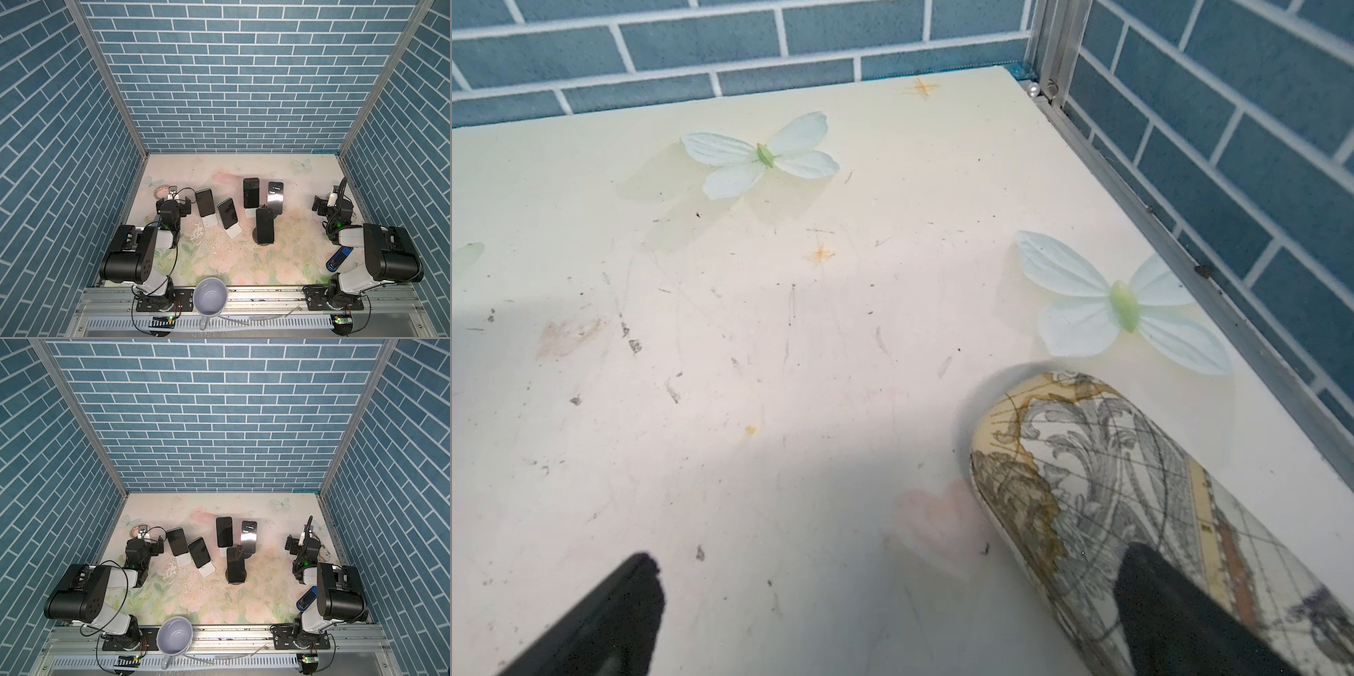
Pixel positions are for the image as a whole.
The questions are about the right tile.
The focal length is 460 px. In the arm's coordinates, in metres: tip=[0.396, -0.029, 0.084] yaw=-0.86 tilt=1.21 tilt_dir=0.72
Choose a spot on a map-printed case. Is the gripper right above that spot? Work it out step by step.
Map-printed case: pixel (1102, 481)
Spot straight below the gripper: (882, 641)
Error right in the picture ≈ 0.068 m
Error up in the picture ≈ 0.033 m
Picture right, in the arm's axes = (cos(yaw), sin(yaw)) = (cos(-0.86), sin(-0.86)) = (0.652, -0.758)
Picture up, in the arm's axes = (-sin(yaw), cos(yaw)) = (0.758, 0.652)
Move = error right × picture right + error up × picture up = 0.068 × (0.652, -0.758) + 0.033 × (0.758, 0.652) = (0.069, -0.030) m
New position = tip + move = (0.396, -0.029) + (0.069, -0.030) = (0.465, -0.059) m
Distance to move = √(0.069² + (-0.030)²) = 0.075 m
Lined up (within 0.02 m)? 0.075 ≥ 0.02, so no
